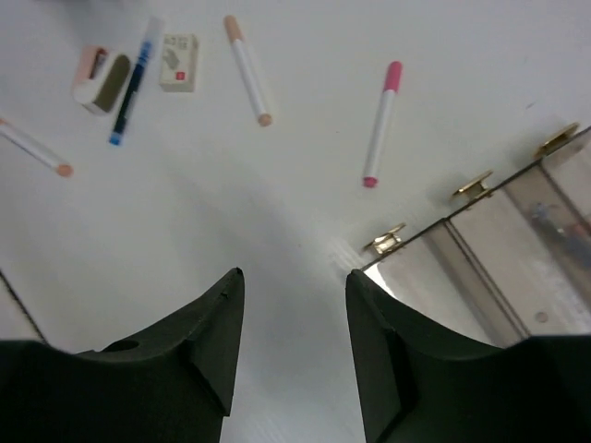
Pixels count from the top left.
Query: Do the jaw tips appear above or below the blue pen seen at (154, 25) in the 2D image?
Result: Below
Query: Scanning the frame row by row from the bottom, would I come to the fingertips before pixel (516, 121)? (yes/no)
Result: Yes
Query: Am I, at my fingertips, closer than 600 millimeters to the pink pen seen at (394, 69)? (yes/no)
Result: Yes
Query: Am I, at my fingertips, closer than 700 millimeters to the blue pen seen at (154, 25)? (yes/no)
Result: Yes
